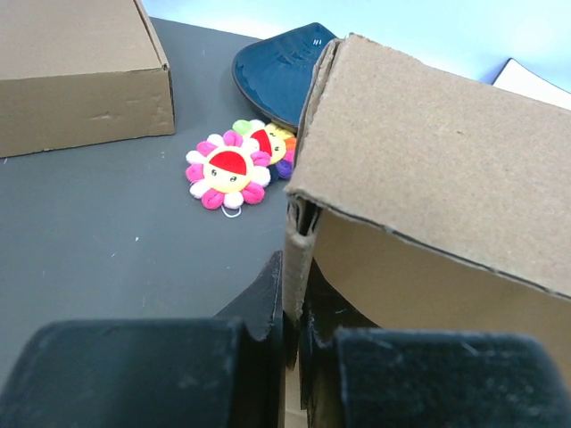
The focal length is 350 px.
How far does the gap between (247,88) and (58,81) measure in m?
0.157

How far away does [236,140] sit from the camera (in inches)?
11.24

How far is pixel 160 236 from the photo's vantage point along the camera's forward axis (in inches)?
9.78

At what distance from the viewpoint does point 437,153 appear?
7.7 cm

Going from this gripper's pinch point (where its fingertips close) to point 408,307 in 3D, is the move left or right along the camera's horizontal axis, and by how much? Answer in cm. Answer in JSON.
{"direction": "right", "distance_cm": 5.5}

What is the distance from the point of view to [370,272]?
15.4cm

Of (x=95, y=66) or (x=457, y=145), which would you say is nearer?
(x=457, y=145)

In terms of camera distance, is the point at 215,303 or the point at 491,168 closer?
the point at 491,168

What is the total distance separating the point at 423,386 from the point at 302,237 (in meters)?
0.044

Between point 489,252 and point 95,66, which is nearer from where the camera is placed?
point 489,252

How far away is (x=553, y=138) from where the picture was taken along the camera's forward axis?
86 mm

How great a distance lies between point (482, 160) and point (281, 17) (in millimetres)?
460

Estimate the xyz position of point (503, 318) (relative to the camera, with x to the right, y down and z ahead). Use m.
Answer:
(0.098, 0.048, 0.158)

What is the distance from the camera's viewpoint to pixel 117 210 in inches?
10.05

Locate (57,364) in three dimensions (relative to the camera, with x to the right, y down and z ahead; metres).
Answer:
(-0.021, 0.014, 0.032)

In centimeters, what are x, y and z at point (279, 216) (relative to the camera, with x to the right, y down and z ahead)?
(-0.8, 0.1, 27.9)

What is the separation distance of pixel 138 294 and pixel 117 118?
0.491 ft

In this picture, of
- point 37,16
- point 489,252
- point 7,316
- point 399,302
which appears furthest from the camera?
point 37,16

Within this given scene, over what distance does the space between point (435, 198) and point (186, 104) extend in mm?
320

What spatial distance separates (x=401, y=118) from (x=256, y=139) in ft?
0.715

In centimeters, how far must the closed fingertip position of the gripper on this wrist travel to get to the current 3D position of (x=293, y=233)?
7.9

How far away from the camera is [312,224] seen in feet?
0.235

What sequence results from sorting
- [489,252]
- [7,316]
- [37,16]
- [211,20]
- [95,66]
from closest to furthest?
[489,252], [7,316], [95,66], [37,16], [211,20]

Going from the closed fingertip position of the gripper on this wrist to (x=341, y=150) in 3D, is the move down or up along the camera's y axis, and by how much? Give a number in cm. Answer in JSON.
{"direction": "up", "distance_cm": 3.3}

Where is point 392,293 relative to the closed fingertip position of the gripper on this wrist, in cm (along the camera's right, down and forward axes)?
(4.6, 1.7, 1.2)

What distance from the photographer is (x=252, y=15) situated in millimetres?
460

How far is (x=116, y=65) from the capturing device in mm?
260
